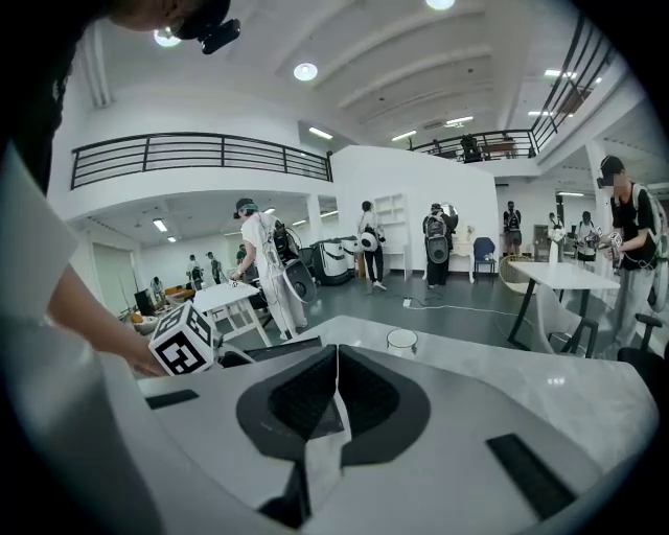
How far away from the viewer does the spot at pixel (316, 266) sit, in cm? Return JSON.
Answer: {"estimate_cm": 374.9}
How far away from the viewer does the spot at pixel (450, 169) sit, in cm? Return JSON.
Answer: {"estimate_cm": 255.5}
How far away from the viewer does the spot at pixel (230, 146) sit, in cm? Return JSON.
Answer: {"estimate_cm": 246.0}
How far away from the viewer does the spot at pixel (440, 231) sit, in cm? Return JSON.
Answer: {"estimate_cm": 234.9}
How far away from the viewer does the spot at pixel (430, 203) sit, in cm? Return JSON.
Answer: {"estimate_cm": 298.7}
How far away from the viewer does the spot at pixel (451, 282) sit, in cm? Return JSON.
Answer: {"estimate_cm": 273.1}
